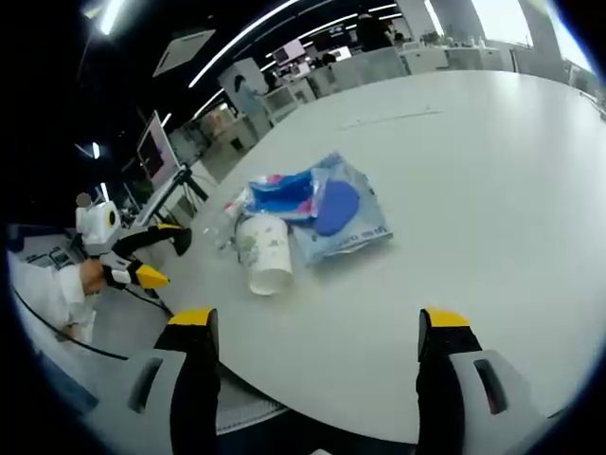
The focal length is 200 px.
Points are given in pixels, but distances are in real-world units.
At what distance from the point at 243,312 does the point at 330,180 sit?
0.241 metres

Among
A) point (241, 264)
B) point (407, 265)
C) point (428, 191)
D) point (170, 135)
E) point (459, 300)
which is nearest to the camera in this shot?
point (459, 300)

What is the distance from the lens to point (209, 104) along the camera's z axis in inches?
162.92

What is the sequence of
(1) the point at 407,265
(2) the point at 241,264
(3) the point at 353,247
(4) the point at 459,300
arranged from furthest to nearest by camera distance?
(2) the point at 241,264
(3) the point at 353,247
(1) the point at 407,265
(4) the point at 459,300

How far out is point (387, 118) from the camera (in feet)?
1.443

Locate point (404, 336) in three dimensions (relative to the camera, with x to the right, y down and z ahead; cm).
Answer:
(7.8, 10.0, 14.0)

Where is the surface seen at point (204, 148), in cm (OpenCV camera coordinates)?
(-297.5, -194.8, 452.2)

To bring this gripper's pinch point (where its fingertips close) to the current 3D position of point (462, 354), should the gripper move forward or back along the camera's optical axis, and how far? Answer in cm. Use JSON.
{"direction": "back", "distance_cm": 2.7}

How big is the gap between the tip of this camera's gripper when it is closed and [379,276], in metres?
0.085

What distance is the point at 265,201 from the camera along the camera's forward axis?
33.3cm

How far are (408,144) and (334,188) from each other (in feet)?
0.557

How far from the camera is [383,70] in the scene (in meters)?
0.893

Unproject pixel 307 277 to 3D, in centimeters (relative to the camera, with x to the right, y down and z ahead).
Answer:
(-0.9, 6.7, 23.3)

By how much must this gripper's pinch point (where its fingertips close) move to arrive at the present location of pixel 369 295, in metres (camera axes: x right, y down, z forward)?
(0.043, 0.018, 0.056)

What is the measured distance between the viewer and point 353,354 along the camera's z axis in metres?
0.149

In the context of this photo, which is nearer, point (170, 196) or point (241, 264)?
point (241, 264)

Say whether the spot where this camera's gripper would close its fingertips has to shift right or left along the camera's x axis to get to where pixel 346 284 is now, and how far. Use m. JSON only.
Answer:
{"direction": "right", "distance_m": 0.022}

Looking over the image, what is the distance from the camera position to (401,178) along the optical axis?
0.897 feet

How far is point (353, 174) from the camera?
305 millimetres

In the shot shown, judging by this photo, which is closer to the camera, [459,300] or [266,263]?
[459,300]

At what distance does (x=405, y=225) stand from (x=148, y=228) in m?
0.411

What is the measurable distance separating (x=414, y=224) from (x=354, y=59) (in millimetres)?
1221

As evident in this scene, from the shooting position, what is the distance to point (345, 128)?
500mm

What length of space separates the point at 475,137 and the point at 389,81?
27.41 inches

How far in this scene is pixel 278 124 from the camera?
3.050 ft

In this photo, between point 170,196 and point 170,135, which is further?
point 170,135

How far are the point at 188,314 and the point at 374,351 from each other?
148 mm
